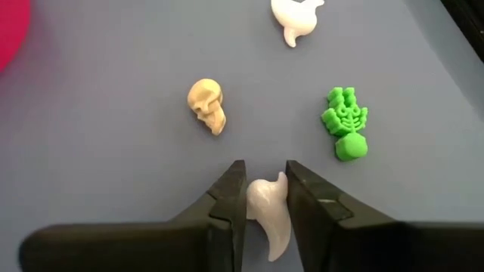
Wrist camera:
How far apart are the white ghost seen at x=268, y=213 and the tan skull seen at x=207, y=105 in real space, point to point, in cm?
5.1 centimeters

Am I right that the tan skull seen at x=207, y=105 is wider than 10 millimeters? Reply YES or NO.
YES

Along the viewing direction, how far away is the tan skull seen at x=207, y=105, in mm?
104 millimeters

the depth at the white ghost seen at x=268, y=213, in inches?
3.9 inches

